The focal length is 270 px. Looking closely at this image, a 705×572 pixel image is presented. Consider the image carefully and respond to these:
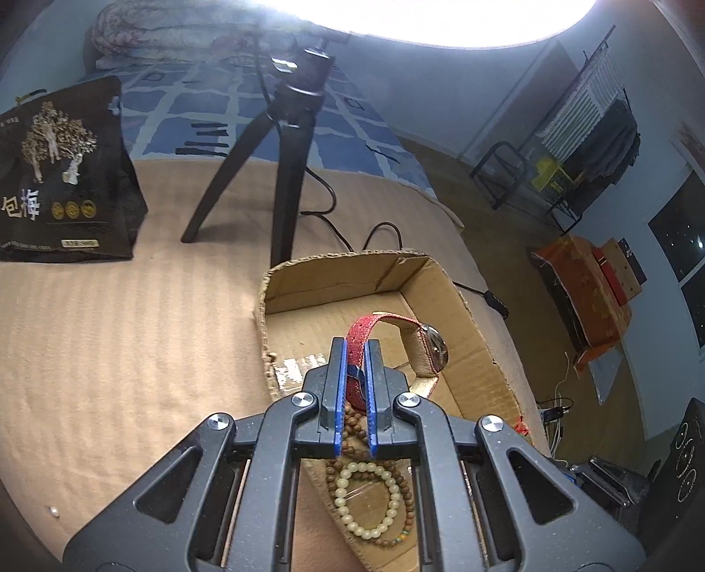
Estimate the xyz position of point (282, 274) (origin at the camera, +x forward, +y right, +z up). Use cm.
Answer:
(18.6, -4.9, 0.2)

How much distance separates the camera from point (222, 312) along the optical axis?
8.21 inches

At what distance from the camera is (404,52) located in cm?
109.7

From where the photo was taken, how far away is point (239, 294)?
0.224 m

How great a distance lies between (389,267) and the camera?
0.251 metres

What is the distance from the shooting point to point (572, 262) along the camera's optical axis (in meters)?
1.146

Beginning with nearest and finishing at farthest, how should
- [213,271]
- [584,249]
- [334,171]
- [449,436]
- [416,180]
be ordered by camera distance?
[449,436]
[213,271]
[334,171]
[416,180]
[584,249]

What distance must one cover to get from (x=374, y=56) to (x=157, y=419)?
5.363 ft

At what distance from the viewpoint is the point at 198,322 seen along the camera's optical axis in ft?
0.636

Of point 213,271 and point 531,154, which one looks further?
point 531,154

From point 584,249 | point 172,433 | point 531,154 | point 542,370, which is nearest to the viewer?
point 172,433

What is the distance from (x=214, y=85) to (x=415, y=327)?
69.3 centimetres

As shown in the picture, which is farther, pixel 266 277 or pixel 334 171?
pixel 334 171

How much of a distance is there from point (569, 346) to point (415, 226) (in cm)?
134.1

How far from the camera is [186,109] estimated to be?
1.225 ft

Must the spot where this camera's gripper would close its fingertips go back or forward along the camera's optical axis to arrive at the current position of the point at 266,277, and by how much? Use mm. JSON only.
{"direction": "forward", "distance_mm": 41}

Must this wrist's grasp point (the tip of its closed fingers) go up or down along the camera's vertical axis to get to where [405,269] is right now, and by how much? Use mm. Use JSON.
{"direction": "up", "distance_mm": 43}

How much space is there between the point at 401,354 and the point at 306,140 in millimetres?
198

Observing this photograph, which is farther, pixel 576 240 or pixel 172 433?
pixel 576 240

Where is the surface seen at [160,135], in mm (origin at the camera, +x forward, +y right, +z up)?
(308, -309, 228)

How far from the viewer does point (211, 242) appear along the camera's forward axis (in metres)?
0.240

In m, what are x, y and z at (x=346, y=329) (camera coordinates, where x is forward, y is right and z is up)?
(0.241, -0.006, -0.046)

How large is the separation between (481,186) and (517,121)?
2.217 feet

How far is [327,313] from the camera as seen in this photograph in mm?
243

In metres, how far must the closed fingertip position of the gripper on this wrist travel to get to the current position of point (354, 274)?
0.111

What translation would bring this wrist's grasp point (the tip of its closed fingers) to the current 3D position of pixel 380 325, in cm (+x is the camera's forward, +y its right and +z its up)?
(12.9, 2.6, -1.2)

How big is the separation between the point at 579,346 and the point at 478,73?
1757 millimetres
